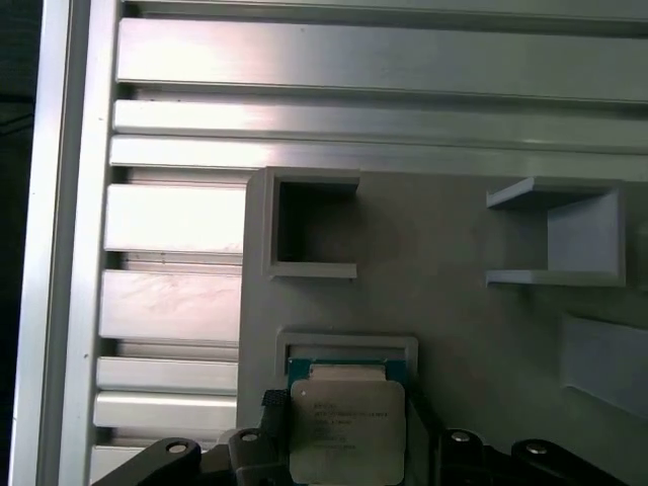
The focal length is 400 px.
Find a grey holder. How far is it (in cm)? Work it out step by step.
Location: (585, 220)
Edges: (555, 284), (557, 179)
Size in pixels = sqrt((557 - 555)**2 + (284 - 179)**2) = 105 px
True size ~ 3.7 cm
Distance from the camera = focal length * true size / size in pixels = 400 * 3.7 / 105 = 14.1 cm
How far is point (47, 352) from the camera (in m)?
0.182
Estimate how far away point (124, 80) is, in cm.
18.9
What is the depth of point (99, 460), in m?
0.180
